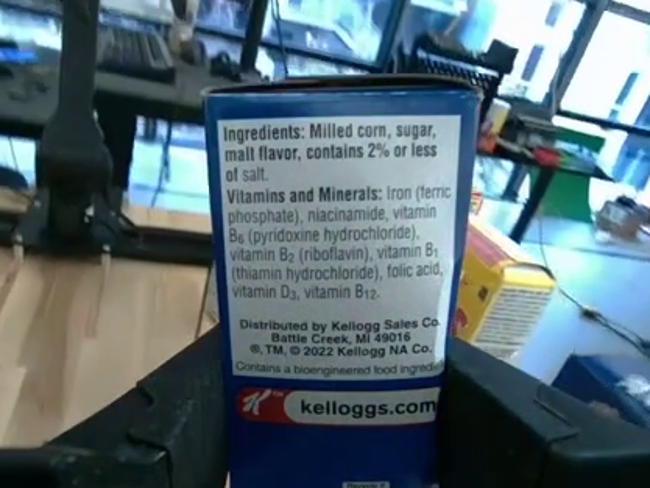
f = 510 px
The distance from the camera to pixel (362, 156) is 74 mm.
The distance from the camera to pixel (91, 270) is 633 mm.
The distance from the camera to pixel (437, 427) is 88 mm.
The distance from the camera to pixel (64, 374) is 466 mm.
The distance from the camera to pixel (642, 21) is 4046 mm.
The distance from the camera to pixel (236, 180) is 74 mm.
